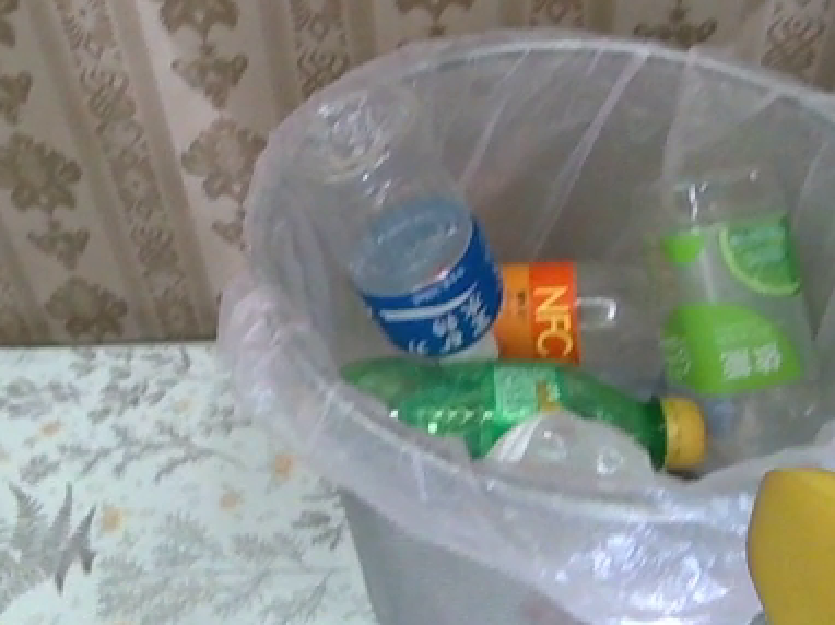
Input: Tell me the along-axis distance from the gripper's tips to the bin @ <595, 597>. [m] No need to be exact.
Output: 0.11m
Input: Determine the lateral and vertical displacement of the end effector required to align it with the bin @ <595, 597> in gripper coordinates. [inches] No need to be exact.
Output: right: 3in, down: 6in
